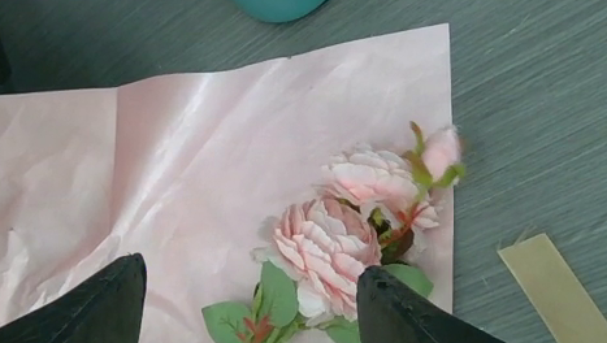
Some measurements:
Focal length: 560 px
please estimate depth for the point at <51, 30> Answer: 54.5 centimeters
For the log: distance between the point at <577, 38> and the point at <456, 8>? Answer: 7.2 centimeters
Distance of the point at <516, 53> from the lens? Answer: 34.2 centimeters
dist the point at <516, 53> to the point at <345, 121>? Answer: 11.0 centimeters
What is the distance between the camera and the point at <176, 286>? Answer: 41.2 centimeters
Find the distance between the point at <51, 30> and the point at <579, 52>. Answer: 46.3 centimeters
How far off is the point at <577, 38> from whoever took this picture? Answer: 32.9 centimeters
